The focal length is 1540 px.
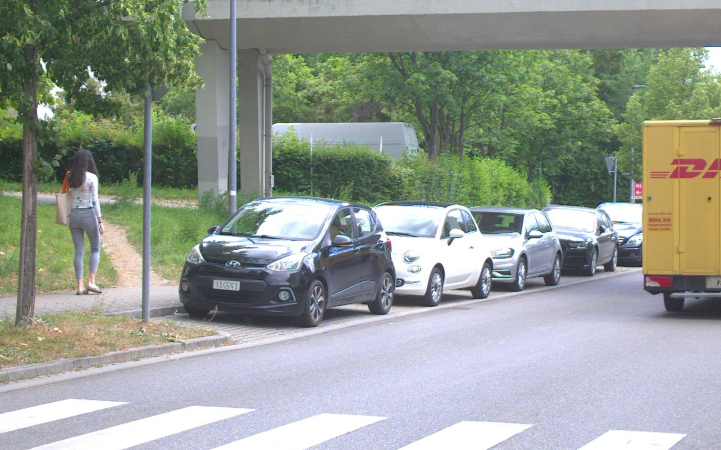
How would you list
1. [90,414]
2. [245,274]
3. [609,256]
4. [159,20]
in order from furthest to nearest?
[609,256], [245,274], [159,20], [90,414]

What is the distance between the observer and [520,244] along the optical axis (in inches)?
1053

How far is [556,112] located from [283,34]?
28839 millimetres

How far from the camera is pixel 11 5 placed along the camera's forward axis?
13.3 m

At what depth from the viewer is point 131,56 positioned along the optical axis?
1392 centimetres

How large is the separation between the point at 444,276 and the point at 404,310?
4.94 ft

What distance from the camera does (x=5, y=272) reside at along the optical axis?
19.5 metres

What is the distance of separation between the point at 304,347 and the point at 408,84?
2731 centimetres

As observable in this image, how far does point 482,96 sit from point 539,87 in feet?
22.8

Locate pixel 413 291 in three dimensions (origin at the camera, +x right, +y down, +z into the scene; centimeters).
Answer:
(75, 95, 2195)

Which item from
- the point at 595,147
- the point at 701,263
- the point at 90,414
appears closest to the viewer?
the point at 90,414

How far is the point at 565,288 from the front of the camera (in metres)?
28.5

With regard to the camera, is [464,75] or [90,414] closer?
[90,414]

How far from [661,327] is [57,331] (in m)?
8.08

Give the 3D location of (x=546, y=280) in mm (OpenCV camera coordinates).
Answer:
(3751, 1105, 31041)

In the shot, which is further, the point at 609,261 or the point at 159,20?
the point at 609,261

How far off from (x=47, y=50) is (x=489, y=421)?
603 cm

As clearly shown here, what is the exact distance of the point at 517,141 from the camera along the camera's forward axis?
186 ft

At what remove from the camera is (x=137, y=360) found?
13775mm

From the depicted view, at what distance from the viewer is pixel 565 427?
10127 mm

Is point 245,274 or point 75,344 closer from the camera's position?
point 75,344

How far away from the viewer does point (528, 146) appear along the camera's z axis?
5589 cm

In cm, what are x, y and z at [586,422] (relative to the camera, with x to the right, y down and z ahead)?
(151, 132, 1034)
